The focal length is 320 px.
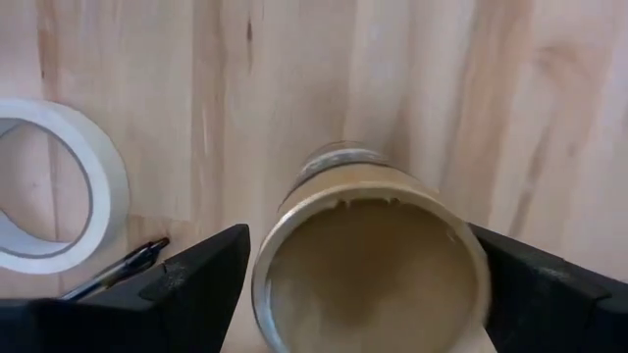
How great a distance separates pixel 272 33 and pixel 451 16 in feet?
0.310

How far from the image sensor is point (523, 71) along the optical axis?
168 millimetres

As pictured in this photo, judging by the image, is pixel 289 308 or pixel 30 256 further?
pixel 30 256

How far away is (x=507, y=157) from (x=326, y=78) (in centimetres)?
11.2

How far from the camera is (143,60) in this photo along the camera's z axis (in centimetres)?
17.4

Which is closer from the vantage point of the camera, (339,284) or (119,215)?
(339,284)

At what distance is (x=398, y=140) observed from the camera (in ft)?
0.589

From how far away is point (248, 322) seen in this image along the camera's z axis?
20.9 cm

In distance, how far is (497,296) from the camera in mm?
81

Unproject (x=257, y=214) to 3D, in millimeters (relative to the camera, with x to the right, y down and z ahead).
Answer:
(-35, 21, 192)

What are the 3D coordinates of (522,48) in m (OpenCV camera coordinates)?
(0.109, -0.069, 0.166)

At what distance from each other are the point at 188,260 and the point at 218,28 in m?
0.139

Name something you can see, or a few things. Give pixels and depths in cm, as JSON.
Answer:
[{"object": "pen", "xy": [117, 270], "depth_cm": 19.6}, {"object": "tan-lidded jar", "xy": [368, 256], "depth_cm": 8.0}]

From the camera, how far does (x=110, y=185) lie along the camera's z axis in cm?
17.7

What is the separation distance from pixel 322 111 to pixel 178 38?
0.087 meters

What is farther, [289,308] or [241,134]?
[241,134]

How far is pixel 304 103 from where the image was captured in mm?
177

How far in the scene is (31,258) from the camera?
187 millimetres
